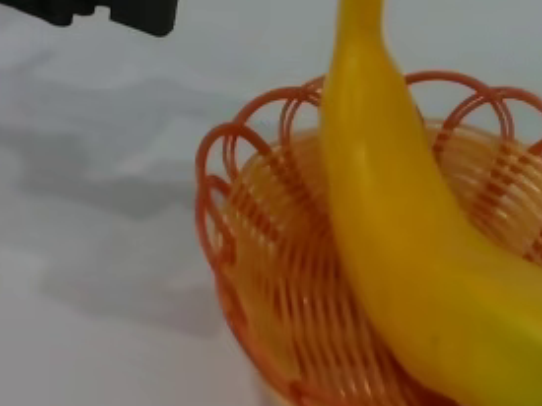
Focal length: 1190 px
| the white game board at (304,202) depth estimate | not in this picture |
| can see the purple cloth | nope |
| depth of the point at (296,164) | 15 inches |
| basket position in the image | (265,300) |
